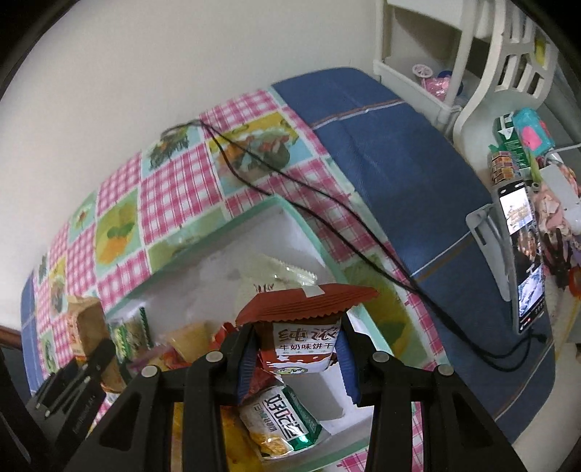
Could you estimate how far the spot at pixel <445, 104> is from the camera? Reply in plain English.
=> The spot at pixel <445, 104> appears at a camera distance of 25.1 cm.
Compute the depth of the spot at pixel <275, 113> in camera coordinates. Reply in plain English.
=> The spot at pixel <275, 113> is at a depth of 28.0 cm.
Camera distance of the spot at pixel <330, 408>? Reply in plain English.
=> From the viewpoint of this photo, the spot at pixel <330, 408> is 16.1 cm away.
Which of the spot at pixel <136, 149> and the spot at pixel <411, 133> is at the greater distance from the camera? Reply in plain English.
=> Comparing the spot at pixel <411, 133> and the spot at pixel <136, 149>, the more distant object is the spot at pixel <136, 149>.
